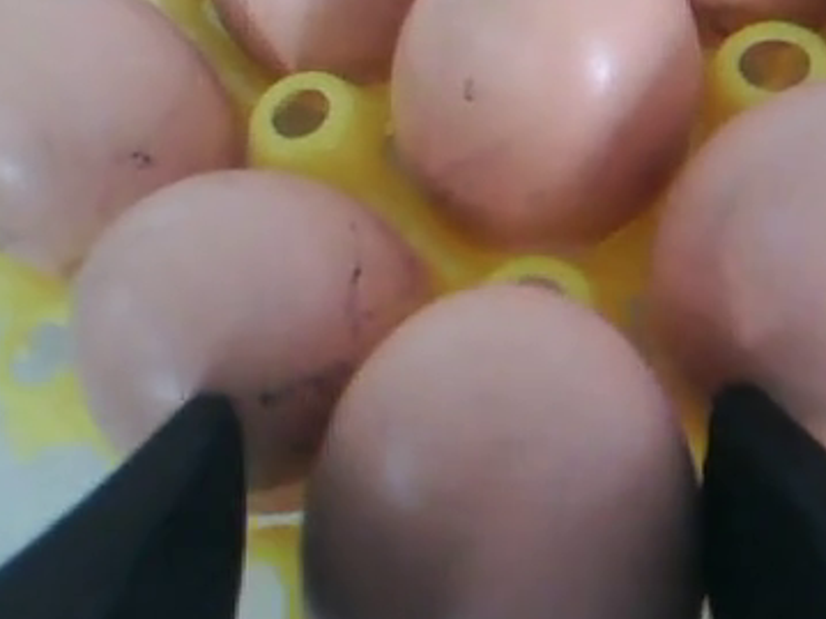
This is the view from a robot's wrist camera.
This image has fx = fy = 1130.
The brown egg seen at <502, 505> sits 0.021m from the gripper's fingertips.
